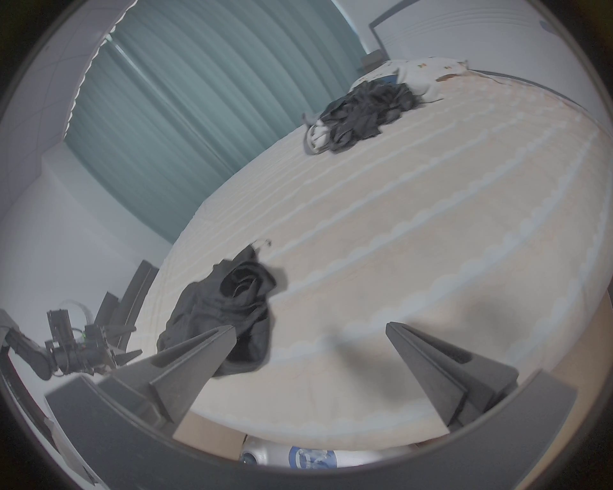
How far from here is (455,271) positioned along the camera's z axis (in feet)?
0.360

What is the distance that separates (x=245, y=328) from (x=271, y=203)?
0.967ft

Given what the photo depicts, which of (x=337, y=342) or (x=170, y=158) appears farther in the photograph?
(x=170, y=158)

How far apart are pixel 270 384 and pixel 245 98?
177.8 cm

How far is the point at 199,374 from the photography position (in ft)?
0.170

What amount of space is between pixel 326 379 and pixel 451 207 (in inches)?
8.26

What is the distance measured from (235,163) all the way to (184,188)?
0.719 metres

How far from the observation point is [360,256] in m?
0.175

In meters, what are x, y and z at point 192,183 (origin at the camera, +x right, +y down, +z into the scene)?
(-1.282, -0.698, 1.578)

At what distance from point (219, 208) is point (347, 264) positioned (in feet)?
2.514

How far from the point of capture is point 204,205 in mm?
1212

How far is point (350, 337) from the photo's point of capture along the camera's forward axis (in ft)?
0.428

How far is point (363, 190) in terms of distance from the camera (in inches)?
9.31

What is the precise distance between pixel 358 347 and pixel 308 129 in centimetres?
54.1

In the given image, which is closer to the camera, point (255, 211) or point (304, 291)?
point (304, 291)

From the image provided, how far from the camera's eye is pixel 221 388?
0.517ft

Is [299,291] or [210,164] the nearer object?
[299,291]

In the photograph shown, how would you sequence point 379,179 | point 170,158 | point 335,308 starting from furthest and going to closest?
point 170,158 → point 379,179 → point 335,308

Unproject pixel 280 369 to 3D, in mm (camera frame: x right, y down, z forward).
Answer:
(-26, 125, 143)

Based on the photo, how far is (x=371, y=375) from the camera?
102 mm

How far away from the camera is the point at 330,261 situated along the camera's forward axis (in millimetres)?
194

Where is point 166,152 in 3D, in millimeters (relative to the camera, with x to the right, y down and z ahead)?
(-1471, -974, 1266)

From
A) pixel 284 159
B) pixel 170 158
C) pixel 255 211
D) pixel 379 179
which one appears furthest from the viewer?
pixel 170 158
